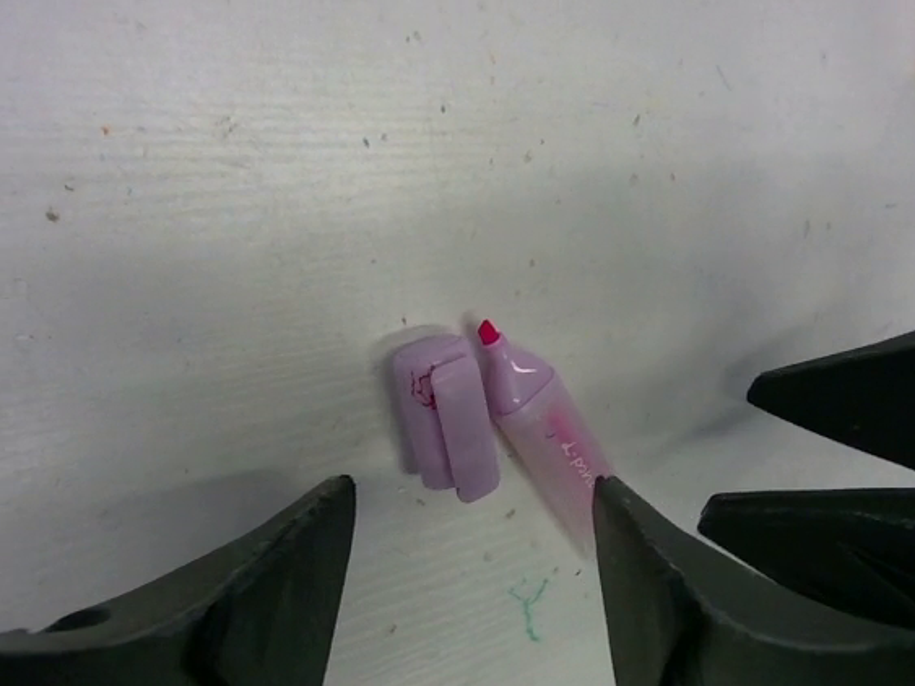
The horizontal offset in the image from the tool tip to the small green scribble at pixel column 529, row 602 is 1.2 centimetres to the right.
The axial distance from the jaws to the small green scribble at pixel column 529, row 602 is 0.8 centimetres.
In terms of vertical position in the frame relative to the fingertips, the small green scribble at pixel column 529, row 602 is further down.
